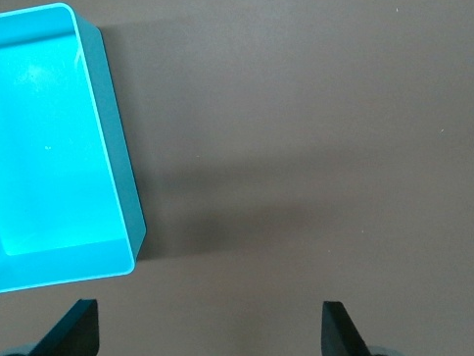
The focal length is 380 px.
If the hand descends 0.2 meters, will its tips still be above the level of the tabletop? Yes.
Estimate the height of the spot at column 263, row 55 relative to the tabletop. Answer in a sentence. It's 0.000 meters up.
